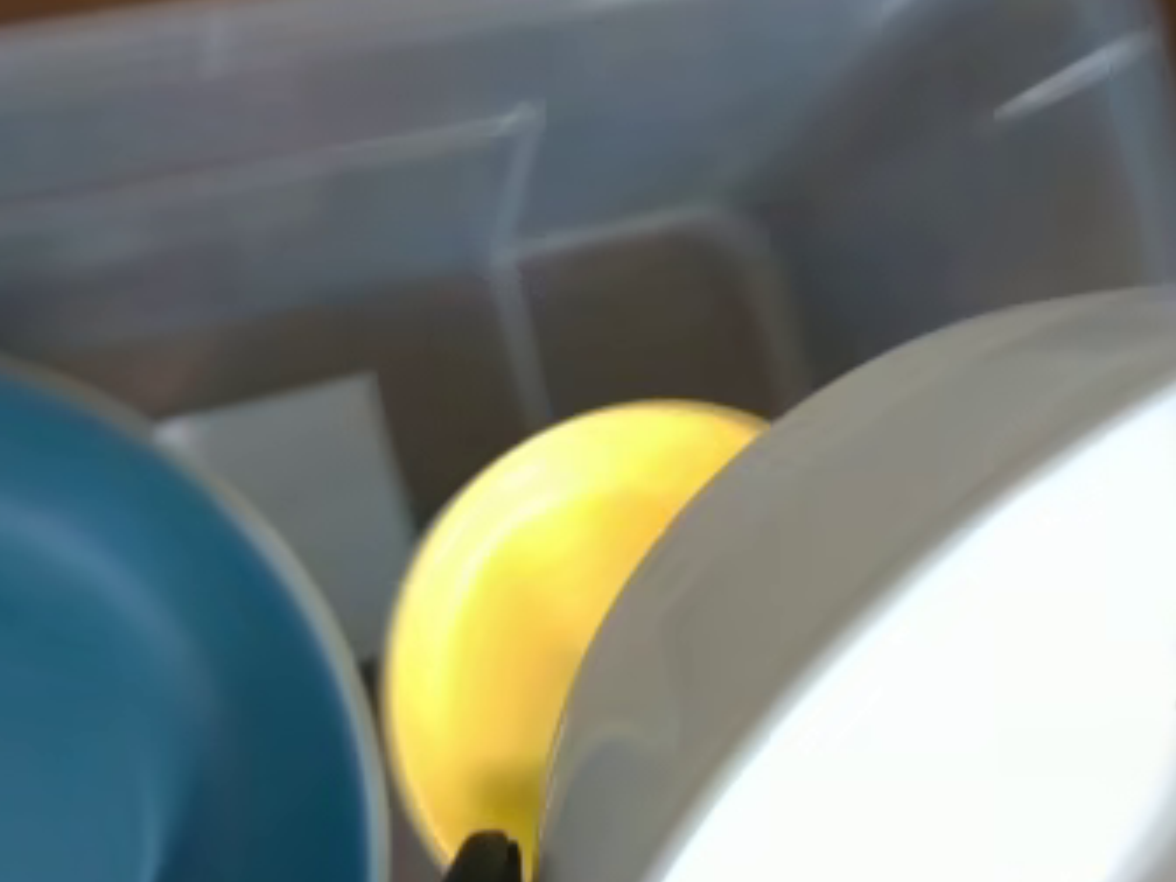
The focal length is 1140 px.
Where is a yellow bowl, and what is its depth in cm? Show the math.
Location: (551, 526)
Endpoints: (414, 822), (635, 404)
Apparent size = √((635 - 414)² + (822 - 404)²) = 473 px
Actual size ≈ 9.9 cm
Distance = focal length · actual size / apparent size = 1140 · 9.9 / 473 = 23.9 cm
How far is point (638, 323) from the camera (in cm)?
31.4
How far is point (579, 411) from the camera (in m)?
0.309
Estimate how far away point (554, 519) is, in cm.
26.1
